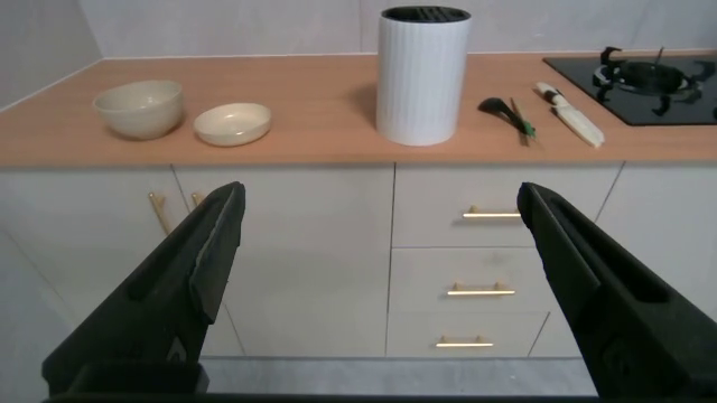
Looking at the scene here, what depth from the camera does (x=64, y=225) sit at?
0.695 meters

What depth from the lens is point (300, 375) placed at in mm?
1028

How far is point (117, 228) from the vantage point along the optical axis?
0.702m

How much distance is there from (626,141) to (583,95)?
0.193 meters

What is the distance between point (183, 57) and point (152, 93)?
1.451ft

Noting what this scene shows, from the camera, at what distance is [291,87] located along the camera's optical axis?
0.815 meters

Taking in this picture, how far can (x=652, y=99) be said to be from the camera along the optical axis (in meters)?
0.727

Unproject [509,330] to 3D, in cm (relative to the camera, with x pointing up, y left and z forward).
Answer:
(-31.5, -37.2, 89.9)

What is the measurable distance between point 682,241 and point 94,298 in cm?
127.0

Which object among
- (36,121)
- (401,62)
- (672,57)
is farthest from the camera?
(672,57)

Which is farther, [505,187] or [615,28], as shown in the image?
[615,28]

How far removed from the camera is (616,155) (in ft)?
1.905

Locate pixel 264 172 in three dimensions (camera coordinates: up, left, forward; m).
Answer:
(0.050, 0.154, 0.605)

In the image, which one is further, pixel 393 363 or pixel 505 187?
pixel 393 363

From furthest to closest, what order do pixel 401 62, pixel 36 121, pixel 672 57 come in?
pixel 672 57
pixel 36 121
pixel 401 62

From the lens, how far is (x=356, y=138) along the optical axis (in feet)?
1.989

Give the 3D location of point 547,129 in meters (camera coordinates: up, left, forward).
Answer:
(0.129, -0.329, 0.633)

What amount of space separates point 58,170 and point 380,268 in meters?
0.597

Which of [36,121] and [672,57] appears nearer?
[36,121]

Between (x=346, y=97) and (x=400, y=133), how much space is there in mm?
225

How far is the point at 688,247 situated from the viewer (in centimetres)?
73.0

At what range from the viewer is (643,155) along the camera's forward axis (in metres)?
0.582

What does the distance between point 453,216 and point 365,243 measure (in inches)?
6.77
